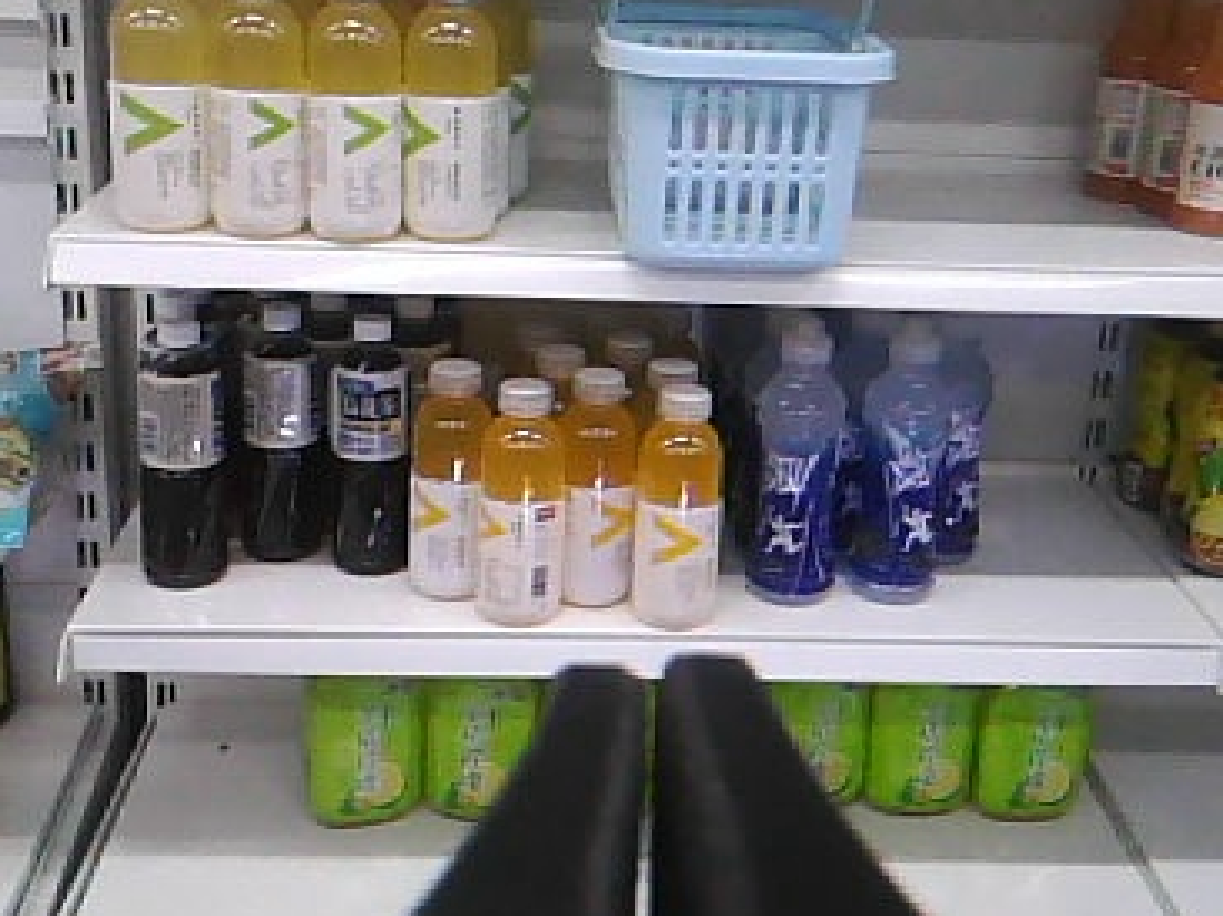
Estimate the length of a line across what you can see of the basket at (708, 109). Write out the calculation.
Real span ≈ 17.2 cm
Edge pixels: (608, 107), (868, 114)
Span in the image = √((868 − 608)² + (114 − 107)²) = 260 px
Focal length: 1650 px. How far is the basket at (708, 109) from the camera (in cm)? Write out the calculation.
Depth = focal length × real span ÷ span in the image = 1650 × 17.2 ÷ 260 = 109.2 cm
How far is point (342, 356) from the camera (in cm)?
128.0
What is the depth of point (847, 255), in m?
1.194
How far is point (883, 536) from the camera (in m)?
1.311
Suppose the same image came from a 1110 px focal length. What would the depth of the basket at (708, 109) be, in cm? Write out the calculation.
Depth = focal length × real span ÷ span in the image = 1110 × 17.2 ÷ 260 = 73.4 cm
